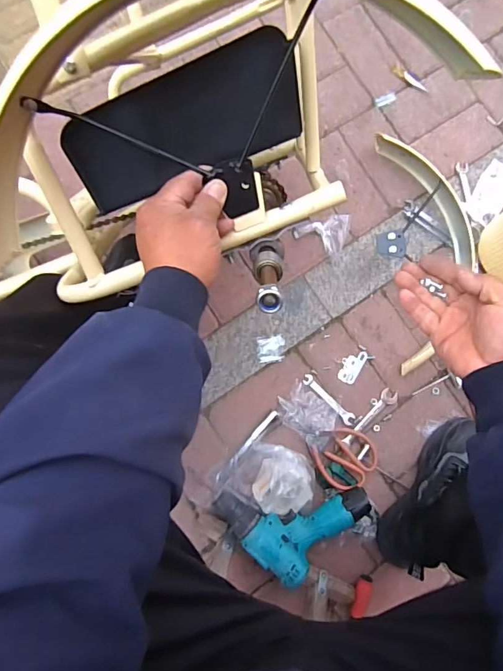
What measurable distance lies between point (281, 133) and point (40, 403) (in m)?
0.318

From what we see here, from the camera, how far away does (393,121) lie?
2.833 ft

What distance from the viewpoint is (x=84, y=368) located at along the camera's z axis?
0.994 ft

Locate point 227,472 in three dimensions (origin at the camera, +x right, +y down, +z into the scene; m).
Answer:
(-0.039, 0.229, 0.768)

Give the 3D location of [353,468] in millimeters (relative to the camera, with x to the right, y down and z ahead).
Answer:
(178, 231, 788)

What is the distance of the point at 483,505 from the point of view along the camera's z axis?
14.55 inches

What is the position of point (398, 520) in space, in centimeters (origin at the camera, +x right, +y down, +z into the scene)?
(24.3, 30.4, 74.3)

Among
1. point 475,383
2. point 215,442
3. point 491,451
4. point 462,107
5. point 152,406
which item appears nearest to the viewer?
point 152,406

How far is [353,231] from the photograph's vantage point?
33.35 inches

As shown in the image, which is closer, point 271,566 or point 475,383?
point 475,383

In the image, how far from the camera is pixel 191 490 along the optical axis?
2.498ft

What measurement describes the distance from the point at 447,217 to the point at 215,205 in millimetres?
590

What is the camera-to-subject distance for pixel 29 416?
0.921 ft

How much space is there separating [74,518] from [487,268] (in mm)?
844

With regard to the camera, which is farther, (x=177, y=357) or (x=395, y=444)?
(x=395, y=444)

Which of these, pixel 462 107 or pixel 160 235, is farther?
pixel 462 107

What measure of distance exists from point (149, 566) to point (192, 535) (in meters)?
0.527

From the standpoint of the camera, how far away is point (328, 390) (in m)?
0.814

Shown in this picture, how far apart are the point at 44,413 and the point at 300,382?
569 mm

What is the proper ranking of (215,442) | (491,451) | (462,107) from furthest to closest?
1. (462,107)
2. (215,442)
3. (491,451)

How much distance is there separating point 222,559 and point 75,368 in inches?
21.05

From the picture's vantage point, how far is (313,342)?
0.822m

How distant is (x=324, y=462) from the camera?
2.580 ft
